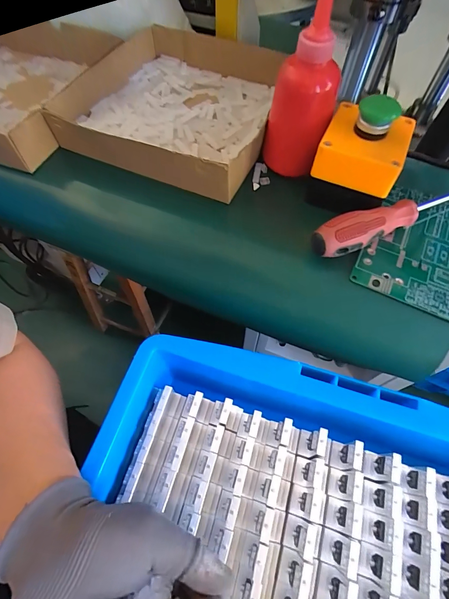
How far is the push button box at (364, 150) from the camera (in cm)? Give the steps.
Edge pixels: (379, 94), (339, 213)
Actual size ≈ 11.5 cm
Size in the image = √((379 − 339)² + (213 − 94)²) = 126 px
Focal length ≈ 310 px
Distance from the camera = focal length × actual size ÷ size in the image = 310 × 11.5 ÷ 126 = 28.3 cm
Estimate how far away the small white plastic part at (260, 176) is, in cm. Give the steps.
Edge pixels: (256, 162), (256, 190)
Actual size ≈ 3.0 cm
Size in the image = 190 − 162 = 28 px
Distance from the camera = focal length × actual size ÷ size in the image = 310 × 3.0 ÷ 28 = 33.2 cm
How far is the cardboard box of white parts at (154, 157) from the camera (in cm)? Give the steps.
Edge pixels: (49, 102), (258, 157)
Actual size ≈ 25.9 cm
Size in the image = √((258 − 49)² + (157 − 102)²) = 216 px
Distance from the camera = focal length × actual size ÷ size in the image = 310 × 25.9 ÷ 216 = 37.2 cm
